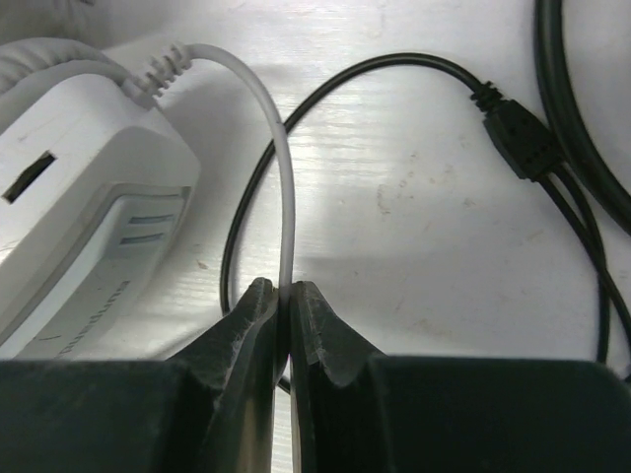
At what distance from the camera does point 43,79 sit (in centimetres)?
10.4

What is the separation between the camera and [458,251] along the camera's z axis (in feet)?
0.519

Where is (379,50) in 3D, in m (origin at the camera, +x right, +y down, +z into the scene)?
(0.022, -0.064, 0.148)

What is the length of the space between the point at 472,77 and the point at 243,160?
0.282 ft

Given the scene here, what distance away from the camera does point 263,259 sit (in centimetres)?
17.3

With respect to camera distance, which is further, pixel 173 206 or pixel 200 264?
pixel 200 264

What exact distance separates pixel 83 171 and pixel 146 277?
0.052m

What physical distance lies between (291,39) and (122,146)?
7.6 cm

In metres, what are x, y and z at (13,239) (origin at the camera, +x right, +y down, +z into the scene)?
(-0.073, 0.001, 0.098)

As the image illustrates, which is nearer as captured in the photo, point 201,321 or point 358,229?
point 358,229

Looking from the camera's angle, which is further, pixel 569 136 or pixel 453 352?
pixel 453 352

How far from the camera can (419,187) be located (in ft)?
0.512

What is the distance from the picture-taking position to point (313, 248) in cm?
16.8

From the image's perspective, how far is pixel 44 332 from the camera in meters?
0.116

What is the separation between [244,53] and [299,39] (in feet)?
0.070

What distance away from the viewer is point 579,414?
0.032m

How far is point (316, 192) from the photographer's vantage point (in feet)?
0.536

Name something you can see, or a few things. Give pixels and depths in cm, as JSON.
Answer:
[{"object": "splitter", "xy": [518, 138], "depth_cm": 14.2}, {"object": "white earcup", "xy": [24, 217], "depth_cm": 9.9}]
